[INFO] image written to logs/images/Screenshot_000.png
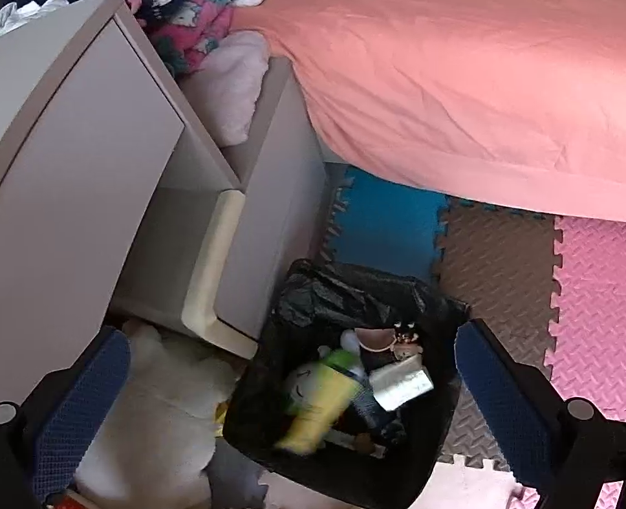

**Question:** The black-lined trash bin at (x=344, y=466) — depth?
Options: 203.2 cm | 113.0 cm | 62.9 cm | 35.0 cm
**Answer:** 62.9 cm

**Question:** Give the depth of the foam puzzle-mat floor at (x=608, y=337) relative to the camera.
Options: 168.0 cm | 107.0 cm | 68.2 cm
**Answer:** 68.2 cm

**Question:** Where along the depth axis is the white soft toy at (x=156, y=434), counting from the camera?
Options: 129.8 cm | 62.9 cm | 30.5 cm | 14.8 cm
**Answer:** 62.9 cm

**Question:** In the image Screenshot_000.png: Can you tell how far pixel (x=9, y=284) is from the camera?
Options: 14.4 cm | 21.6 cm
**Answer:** 21.6 cm

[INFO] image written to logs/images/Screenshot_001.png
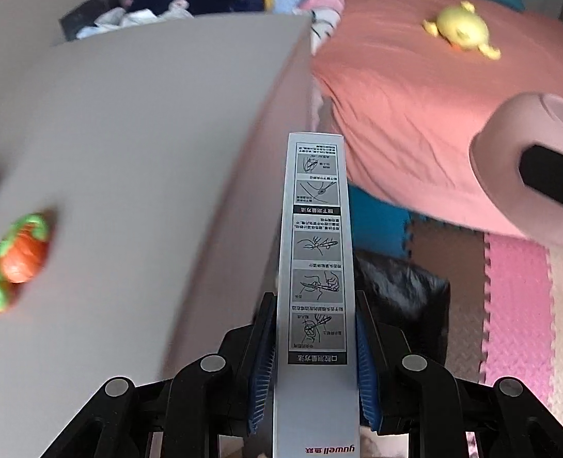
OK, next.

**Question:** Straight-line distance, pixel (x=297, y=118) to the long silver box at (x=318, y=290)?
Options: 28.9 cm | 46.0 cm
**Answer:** 28.9 cm

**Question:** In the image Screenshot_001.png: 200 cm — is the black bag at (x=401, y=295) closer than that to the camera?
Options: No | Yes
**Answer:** Yes

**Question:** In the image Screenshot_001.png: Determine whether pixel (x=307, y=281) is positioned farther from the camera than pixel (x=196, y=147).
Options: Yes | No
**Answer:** No

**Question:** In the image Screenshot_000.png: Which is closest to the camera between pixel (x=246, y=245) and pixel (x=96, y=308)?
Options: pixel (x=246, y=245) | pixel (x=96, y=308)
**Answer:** pixel (x=96, y=308)

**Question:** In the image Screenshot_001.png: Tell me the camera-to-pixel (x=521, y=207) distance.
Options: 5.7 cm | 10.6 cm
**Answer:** 10.6 cm

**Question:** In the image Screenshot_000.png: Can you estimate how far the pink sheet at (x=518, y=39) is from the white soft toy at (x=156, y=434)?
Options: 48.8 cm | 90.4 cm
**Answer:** 90.4 cm

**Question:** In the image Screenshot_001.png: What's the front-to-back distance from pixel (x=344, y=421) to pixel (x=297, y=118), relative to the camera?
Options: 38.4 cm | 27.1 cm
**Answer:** 27.1 cm

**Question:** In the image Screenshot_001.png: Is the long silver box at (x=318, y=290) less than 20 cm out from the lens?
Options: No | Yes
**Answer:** Yes

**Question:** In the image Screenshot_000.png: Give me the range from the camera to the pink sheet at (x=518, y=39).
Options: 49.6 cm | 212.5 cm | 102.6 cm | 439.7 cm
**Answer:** 49.6 cm

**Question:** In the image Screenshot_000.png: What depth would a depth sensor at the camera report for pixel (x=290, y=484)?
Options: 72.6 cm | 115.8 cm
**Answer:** 72.6 cm

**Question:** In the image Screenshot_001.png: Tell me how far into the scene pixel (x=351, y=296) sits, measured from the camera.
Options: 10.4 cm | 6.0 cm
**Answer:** 10.4 cm

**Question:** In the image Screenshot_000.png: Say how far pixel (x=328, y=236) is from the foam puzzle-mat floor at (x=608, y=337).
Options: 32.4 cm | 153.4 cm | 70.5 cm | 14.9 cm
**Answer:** 70.5 cm

